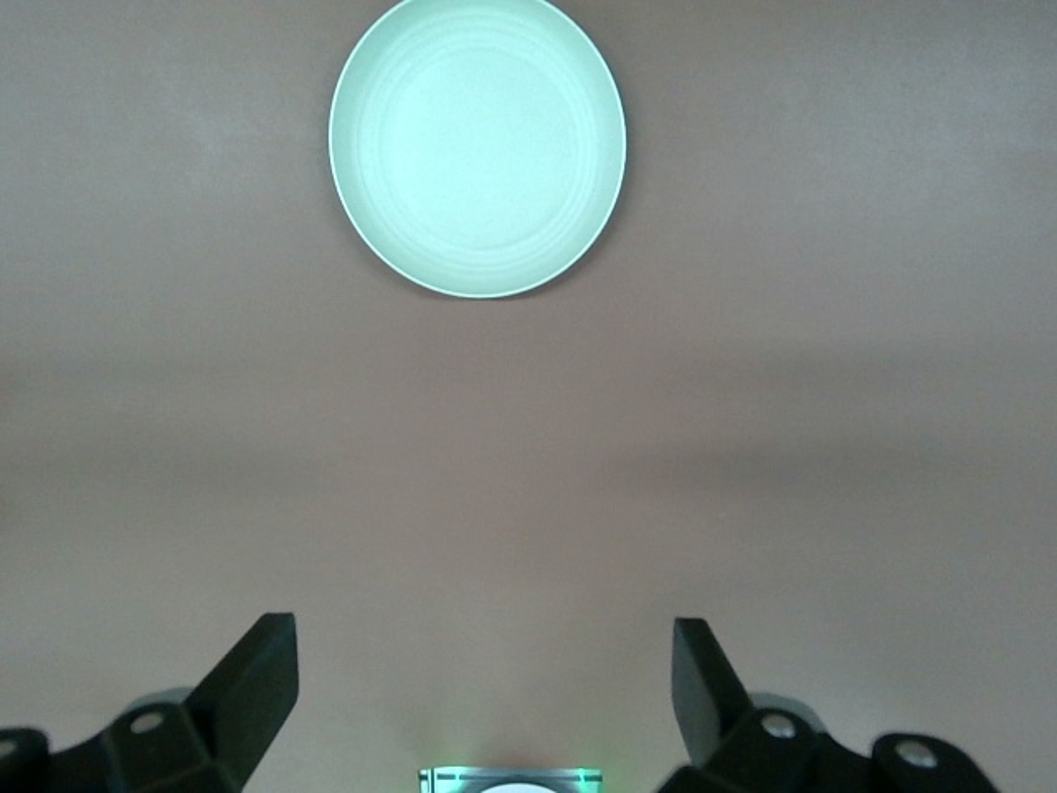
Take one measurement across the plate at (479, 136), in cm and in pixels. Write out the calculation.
Real size ~ 22.9 cm
Edges: (331, 148), (625, 148)
Apparent size = 625 - 331 = 294 px
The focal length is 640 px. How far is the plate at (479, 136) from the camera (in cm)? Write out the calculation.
Distance from the camera = focal length * real size / apparent size = 640 * 22.9 / 294 = 49.9 cm
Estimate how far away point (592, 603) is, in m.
0.611
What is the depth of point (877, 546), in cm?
59.1
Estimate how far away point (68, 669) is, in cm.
64.0
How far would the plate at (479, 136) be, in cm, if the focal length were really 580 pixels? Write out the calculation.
Distance from the camera = focal length * real size / apparent size = 580 * 22.9 / 294 = 45.2 cm
